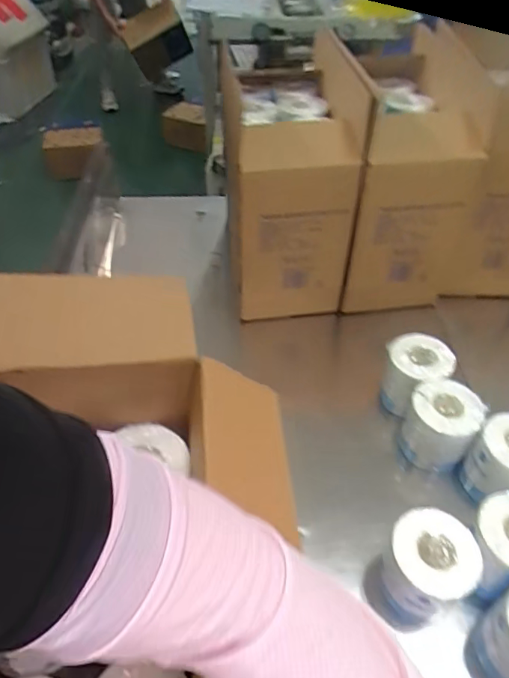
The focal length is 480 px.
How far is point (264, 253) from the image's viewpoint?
2.855 ft

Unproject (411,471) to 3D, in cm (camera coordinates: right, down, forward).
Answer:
(24.8, 21.0, 76.5)

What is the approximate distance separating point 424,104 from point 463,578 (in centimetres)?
86.6

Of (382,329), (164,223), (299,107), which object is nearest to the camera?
(299,107)

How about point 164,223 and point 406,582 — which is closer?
point 406,582

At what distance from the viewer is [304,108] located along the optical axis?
0.906 metres

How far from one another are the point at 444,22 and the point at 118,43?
5.055 feet

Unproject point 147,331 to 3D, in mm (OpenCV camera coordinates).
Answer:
(-121, -9, 543)

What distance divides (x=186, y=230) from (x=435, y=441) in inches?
33.24

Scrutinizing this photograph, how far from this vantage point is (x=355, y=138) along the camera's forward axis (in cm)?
76.3

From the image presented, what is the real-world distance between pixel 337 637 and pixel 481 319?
90.2 centimetres

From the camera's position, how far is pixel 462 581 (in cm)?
53.6

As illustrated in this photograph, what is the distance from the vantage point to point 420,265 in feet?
3.075

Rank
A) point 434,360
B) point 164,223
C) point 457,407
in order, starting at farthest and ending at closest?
point 164,223 → point 434,360 → point 457,407

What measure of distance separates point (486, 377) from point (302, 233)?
1.719ft

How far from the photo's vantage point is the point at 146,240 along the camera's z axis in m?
1.358

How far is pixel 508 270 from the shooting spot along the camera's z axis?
987 millimetres

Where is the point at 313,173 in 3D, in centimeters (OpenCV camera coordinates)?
(9.4, -26.5, 77.0)

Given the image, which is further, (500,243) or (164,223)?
(164,223)

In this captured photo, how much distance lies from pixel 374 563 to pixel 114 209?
42.15 inches

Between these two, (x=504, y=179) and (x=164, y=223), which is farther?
(x=164, y=223)

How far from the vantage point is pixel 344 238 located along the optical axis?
865mm

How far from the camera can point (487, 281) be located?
1001 millimetres
